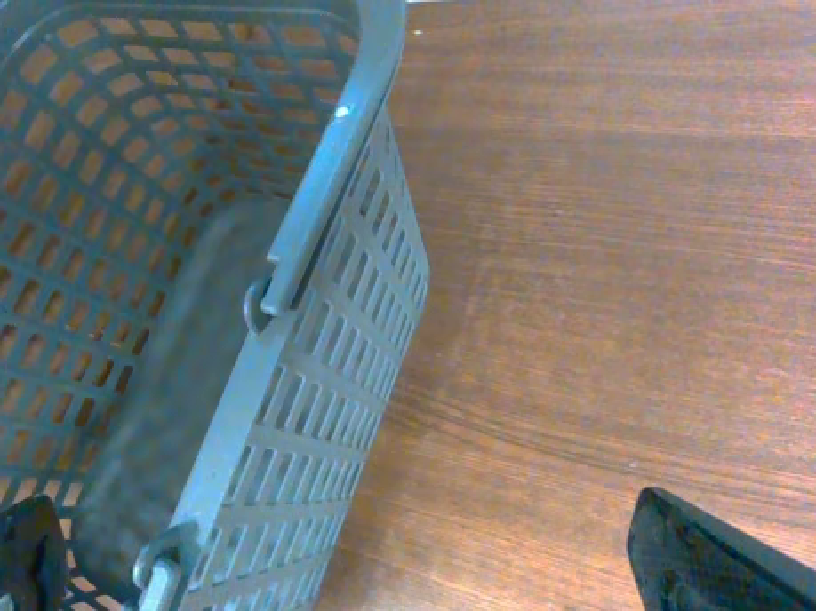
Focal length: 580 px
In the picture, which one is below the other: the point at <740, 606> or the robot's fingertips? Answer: the point at <740, 606>
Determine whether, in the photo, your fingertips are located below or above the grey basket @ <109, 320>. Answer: below
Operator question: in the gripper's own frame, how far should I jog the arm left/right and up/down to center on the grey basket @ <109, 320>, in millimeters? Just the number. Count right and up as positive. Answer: -204, -141
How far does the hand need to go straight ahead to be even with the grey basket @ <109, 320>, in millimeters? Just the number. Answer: 364
